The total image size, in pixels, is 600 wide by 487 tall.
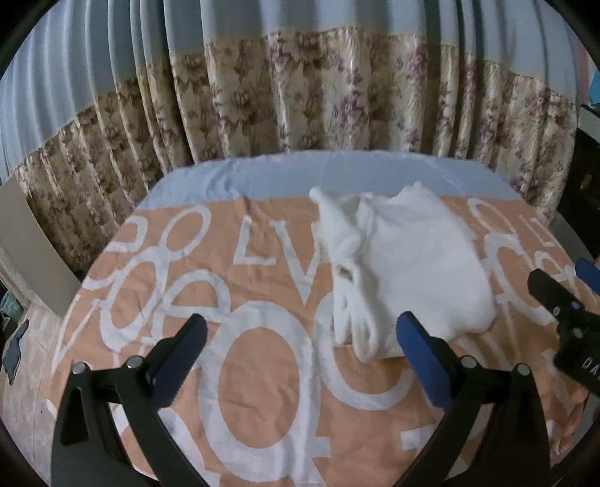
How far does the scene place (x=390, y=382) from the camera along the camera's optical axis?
17.6 cm

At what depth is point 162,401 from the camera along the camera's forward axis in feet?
0.19

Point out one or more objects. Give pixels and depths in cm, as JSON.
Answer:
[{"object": "white knit garment", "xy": [409, 269], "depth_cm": 22.4}, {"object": "orange bedcover", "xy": [263, 359], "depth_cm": 20.7}]

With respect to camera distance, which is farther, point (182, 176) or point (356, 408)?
point (182, 176)

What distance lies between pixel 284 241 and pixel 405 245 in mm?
174

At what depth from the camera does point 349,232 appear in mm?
244

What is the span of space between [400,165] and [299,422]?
1.876ft

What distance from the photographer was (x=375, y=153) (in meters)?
0.58

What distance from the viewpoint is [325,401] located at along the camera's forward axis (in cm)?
17.1

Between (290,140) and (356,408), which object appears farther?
(290,140)

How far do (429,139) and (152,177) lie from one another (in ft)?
3.70

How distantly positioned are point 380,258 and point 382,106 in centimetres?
70.3

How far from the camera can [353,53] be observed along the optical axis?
48.3cm

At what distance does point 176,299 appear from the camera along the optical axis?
26.5 cm

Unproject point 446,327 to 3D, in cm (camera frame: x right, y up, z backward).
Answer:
(14.1, -7.9, -18.0)

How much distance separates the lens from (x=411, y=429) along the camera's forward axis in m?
0.14

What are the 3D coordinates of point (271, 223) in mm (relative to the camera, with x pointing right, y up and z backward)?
(-47, 37, -373)

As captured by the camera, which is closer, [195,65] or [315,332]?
[315,332]
